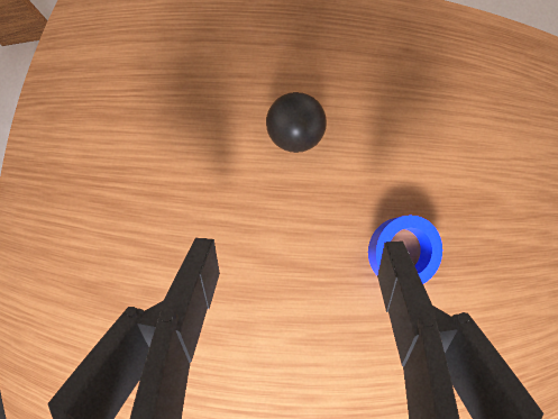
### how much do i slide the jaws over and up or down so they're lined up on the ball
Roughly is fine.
Left: 0 centimeters / up: 5 centimeters.

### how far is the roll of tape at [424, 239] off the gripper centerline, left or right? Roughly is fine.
Right: 9 centimeters.

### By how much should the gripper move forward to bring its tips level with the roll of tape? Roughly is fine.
5 centimeters.

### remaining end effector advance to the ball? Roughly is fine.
6 centimeters.

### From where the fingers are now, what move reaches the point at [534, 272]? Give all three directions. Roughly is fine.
Right: 20 centimeters / down: 7 centimeters / forward: 4 centimeters.

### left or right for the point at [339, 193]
Right.

